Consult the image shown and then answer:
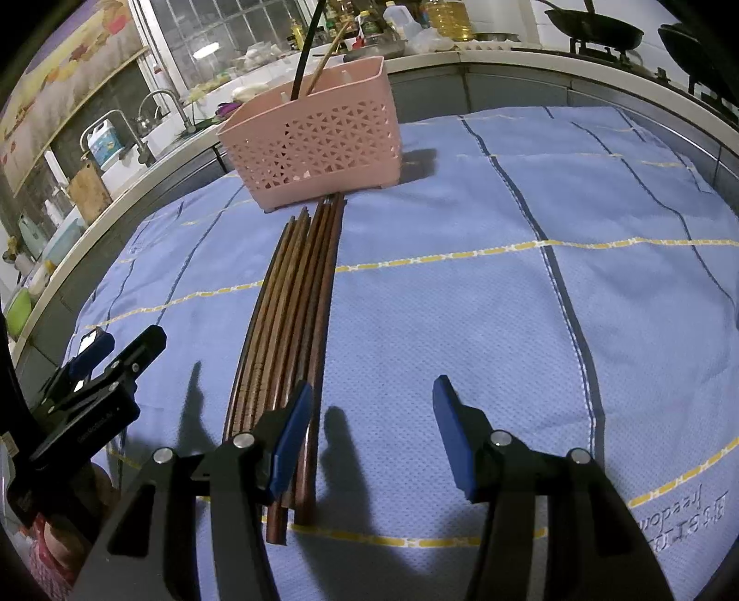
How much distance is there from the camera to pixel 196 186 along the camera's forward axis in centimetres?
57.0

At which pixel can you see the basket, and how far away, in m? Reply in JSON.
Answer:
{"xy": [314, 138], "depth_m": 0.204}

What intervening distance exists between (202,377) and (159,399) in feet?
0.167

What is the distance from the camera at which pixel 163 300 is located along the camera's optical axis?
236 millimetres

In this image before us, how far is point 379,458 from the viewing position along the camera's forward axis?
4.59 inches

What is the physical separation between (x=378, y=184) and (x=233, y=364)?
0.625 ft

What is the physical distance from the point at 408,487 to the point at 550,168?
0.911ft

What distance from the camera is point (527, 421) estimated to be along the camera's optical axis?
0.105m

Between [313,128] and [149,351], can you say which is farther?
[313,128]

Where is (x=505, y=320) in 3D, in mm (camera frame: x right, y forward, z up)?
(69, 136, -2)

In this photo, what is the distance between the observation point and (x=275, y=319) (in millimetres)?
173

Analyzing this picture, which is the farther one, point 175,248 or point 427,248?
point 175,248

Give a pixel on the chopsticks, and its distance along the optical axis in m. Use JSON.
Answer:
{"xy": [286, 324], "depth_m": 0.169}

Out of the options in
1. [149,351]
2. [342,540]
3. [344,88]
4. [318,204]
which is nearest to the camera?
[342,540]

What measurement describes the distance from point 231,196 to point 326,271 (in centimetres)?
26.9

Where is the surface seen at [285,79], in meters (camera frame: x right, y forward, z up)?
(-0.258, 0.599, 0.706)

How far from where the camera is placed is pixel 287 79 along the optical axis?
0.593 metres

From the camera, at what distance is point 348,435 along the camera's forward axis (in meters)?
0.126

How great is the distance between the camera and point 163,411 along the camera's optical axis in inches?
6.21
